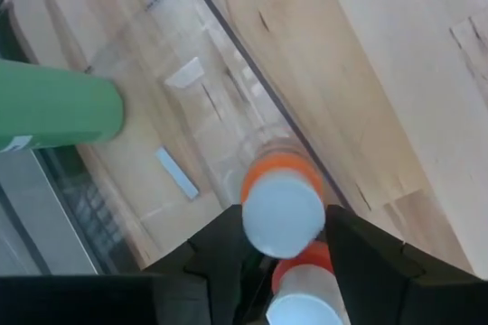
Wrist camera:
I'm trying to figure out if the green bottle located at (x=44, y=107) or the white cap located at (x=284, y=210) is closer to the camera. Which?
the white cap
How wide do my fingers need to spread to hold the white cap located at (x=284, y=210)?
2.5 centimeters
